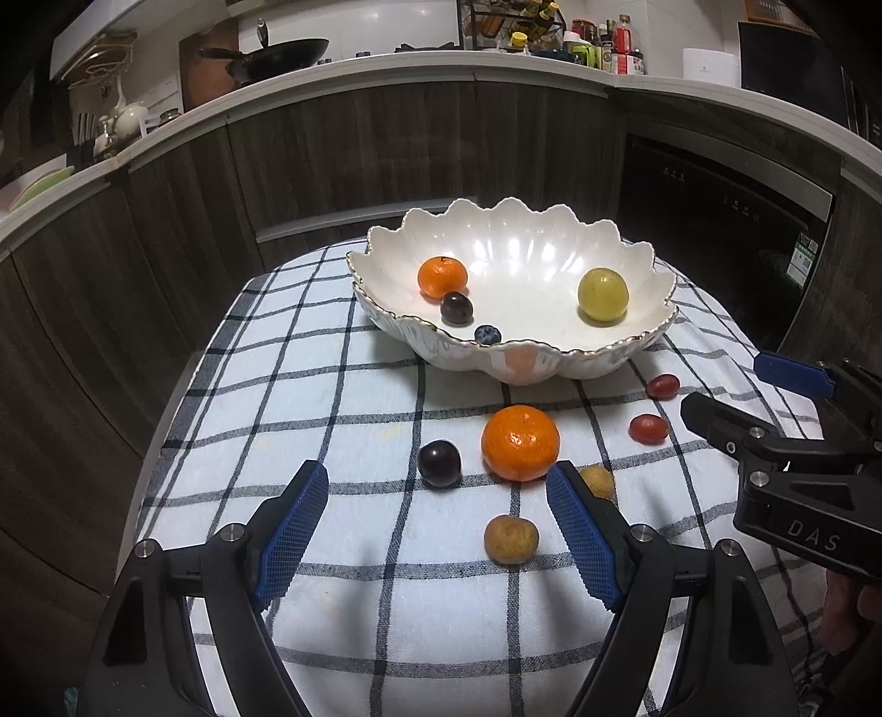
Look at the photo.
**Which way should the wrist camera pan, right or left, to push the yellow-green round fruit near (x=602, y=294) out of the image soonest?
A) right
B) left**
B) left

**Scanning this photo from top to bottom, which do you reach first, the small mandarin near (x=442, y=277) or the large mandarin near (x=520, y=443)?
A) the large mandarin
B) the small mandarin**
B) the small mandarin

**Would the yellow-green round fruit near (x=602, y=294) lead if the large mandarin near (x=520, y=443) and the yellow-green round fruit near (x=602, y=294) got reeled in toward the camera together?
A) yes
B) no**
B) no

